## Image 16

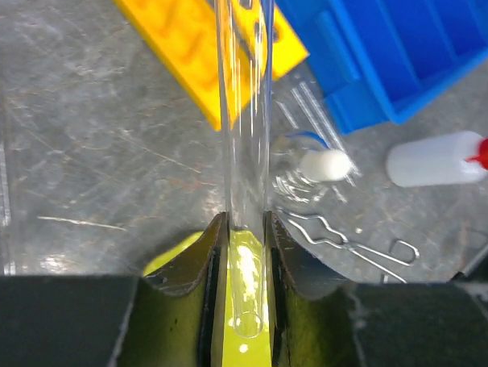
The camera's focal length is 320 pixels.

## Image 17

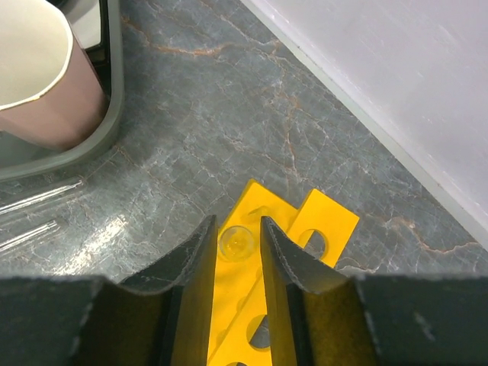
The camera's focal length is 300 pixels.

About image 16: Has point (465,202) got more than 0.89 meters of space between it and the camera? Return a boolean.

False

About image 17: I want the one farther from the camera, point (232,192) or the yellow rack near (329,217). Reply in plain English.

Point (232,192) is further.

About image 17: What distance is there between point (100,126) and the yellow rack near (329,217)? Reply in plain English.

Estimated: 0.182 meters.

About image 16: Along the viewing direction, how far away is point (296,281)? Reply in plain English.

0.073 meters, roughly.

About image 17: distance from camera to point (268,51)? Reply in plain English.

About 0.328 meters from the camera.

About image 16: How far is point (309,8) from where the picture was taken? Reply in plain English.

That's 0.329 meters.

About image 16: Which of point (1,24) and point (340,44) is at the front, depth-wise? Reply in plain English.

Point (1,24) is closer to the camera.

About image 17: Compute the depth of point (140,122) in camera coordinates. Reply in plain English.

Maybe 0.294 meters.

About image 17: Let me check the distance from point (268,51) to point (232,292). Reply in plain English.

Close to 0.253 meters.

